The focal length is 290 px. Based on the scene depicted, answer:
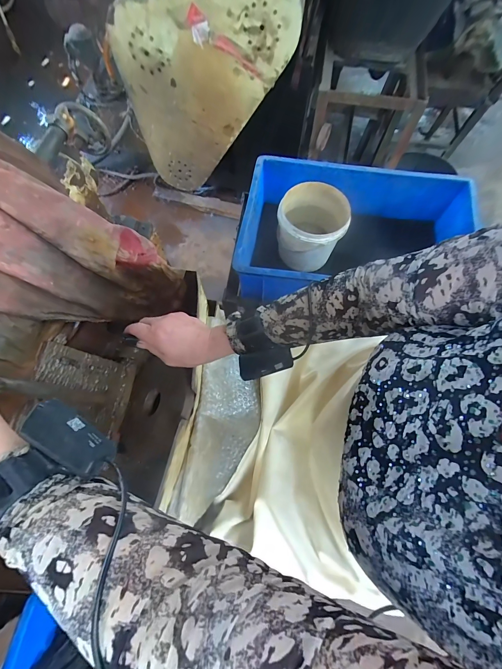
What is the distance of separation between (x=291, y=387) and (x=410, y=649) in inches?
17.57

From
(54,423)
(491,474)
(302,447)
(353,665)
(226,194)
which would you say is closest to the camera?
(353,665)

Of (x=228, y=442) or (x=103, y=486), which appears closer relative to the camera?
(x=103, y=486)

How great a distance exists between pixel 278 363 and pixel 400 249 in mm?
669

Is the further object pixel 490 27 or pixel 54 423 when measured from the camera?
pixel 490 27

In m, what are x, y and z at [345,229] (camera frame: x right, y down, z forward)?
(0.211, -0.234, 0.642)

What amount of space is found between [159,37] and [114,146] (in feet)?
3.26

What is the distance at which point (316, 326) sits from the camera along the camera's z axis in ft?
1.18

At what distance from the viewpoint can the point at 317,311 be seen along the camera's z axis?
34.8cm

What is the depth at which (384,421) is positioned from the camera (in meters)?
0.24

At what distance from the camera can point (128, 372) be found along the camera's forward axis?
0.59 m

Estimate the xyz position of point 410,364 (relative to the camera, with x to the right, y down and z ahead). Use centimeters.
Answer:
(13.4, 2.5, 24.3)

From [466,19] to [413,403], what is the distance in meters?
1.83

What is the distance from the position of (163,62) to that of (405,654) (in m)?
1.40

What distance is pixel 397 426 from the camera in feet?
0.76

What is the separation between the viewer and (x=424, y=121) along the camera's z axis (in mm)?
1971

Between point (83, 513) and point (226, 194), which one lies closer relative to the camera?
point (83, 513)

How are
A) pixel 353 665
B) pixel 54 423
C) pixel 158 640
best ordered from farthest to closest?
pixel 54 423 > pixel 158 640 > pixel 353 665

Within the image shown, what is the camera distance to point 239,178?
5.144 ft

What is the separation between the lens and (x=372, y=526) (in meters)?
0.21

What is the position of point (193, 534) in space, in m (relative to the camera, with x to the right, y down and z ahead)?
(-0.042, 0.146, 0.211)

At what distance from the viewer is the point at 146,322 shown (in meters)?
0.43

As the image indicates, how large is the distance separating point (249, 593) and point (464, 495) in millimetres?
146
